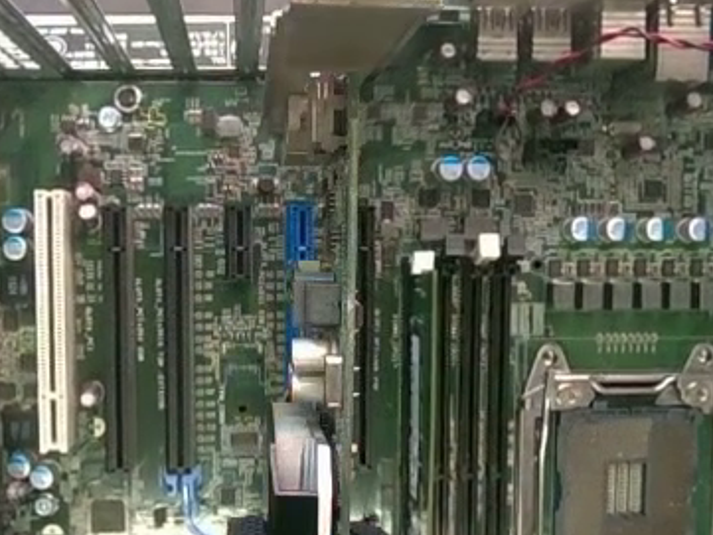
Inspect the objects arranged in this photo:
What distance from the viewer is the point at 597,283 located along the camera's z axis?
274 millimetres

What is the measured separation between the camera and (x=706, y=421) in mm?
287

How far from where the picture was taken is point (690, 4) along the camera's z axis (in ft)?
0.828

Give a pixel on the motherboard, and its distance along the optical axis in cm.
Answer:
[589, 176], 28.1 cm

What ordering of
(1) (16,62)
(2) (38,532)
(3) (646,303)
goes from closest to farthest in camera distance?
(1) (16,62), (2) (38,532), (3) (646,303)

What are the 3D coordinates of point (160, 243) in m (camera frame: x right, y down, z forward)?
(-0.066, -0.008, 0.259)

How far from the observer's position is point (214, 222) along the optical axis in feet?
0.860

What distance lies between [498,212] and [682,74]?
6.9cm

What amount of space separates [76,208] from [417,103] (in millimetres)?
121

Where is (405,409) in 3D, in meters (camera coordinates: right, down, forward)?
(0.017, 0.049, 0.271)

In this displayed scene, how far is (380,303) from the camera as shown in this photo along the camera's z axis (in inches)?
10.64

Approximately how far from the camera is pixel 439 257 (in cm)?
26.2

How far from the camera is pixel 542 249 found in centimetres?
27.8

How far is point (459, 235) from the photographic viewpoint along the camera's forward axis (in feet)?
0.841

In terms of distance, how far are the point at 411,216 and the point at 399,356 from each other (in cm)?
4.8

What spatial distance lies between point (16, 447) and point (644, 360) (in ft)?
0.722

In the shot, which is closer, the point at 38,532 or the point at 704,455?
the point at 38,532

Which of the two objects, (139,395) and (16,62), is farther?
(139,395)
